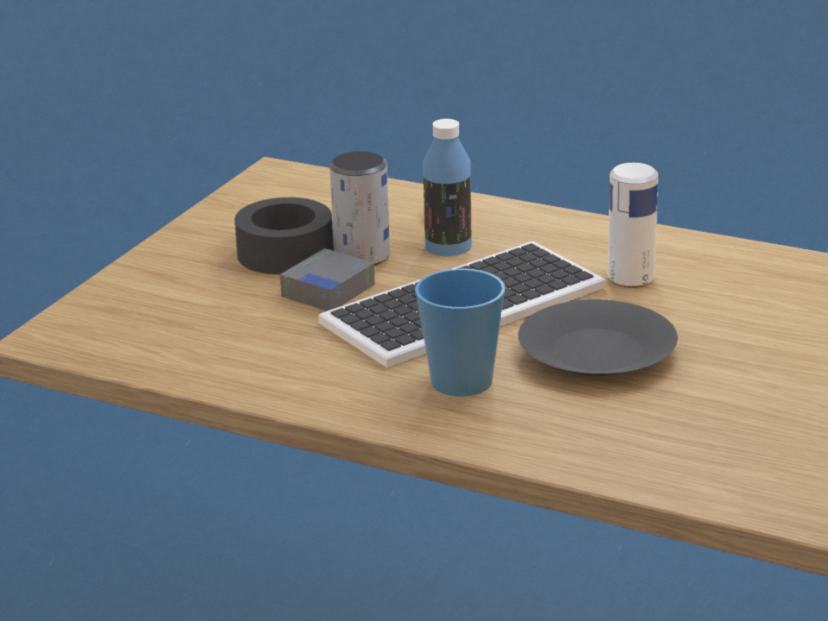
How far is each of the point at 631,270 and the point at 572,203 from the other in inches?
67.81

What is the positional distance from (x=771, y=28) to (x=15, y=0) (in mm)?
2013

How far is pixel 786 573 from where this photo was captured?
268.3 cm

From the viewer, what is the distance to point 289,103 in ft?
14.415

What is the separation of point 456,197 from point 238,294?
27.6cm

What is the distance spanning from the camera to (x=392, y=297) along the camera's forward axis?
2.114 m

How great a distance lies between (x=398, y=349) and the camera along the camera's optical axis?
2.005 metres

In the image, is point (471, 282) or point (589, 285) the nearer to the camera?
point (471, 282)

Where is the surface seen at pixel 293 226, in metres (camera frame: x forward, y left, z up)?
(2.282, 0.144, 0.101)

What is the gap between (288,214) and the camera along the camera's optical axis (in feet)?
7.466

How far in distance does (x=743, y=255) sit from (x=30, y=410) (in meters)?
1.402

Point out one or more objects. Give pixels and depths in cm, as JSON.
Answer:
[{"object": "box", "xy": [327, 279], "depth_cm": 212.5}]

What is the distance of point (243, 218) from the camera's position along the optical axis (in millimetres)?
2234

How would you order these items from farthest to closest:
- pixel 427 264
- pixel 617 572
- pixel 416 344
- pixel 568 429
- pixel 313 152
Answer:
1. pixel 313 152
2. pixel 617 572
3. pixel 427 264
4. pixel 416 344
5. pixel 568 429

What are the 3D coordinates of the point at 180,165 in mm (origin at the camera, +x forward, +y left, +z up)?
(4083, 500, 311)

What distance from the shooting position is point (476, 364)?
1.923 m

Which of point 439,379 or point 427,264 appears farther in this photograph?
point 427,264

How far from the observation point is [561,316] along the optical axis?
6.766ft
